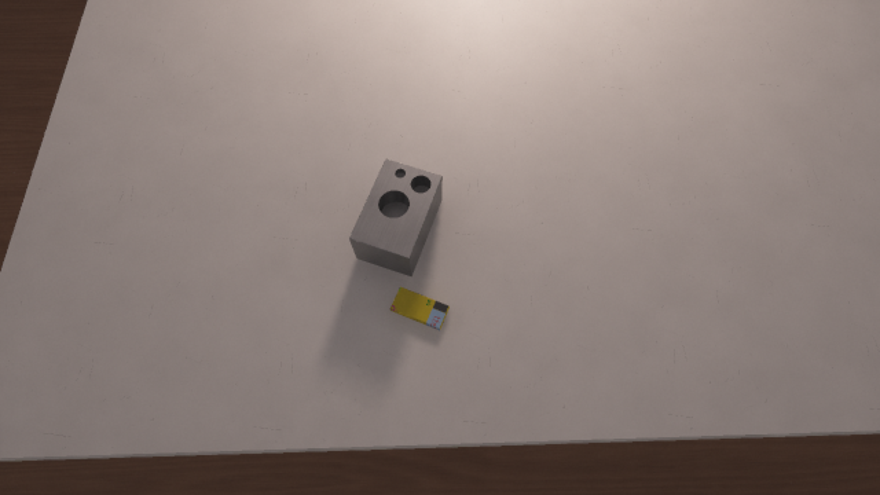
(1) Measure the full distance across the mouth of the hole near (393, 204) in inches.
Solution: 1.2
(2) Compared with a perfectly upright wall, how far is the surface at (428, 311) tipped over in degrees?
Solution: 90
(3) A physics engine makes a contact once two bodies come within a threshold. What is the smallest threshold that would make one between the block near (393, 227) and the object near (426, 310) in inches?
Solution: 0.6
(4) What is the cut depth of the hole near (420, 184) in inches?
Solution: 0.8
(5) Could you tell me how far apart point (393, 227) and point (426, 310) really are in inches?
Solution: 3.4
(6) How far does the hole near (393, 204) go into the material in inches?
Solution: 0.9
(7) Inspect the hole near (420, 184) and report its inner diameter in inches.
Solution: 0.8
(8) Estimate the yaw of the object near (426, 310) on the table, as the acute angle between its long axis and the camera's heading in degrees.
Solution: 69
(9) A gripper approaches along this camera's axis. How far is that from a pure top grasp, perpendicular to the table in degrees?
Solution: 23
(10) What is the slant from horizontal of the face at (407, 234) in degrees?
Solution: 0
